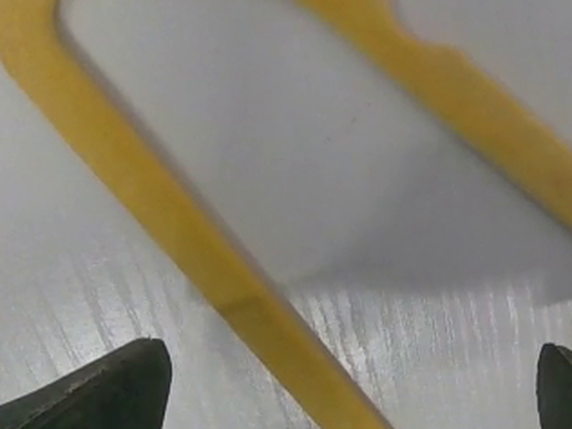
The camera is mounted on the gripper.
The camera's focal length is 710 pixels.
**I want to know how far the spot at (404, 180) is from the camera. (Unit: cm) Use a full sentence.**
The camera sees the spot at (404, 180) at a depth of 15.1 cm.

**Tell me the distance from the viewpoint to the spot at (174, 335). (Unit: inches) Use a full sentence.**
From the viewpoint of this photo, the spot at (174, 335) is 6.7 in away.

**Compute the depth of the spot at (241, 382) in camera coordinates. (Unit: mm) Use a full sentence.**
From the viewpoint of this photo, the spot at (241, 382) is 173 mm away.

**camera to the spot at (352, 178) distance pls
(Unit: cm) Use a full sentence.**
The estimated depth of the spot at (352, 178) from the camera is 15.3 cm.

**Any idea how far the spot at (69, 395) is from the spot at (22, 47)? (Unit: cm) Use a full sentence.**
The distance of the spot at (69, 395) from the spot at (22, 47) is about 7.5 cm.

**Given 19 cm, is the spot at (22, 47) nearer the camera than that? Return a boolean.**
True

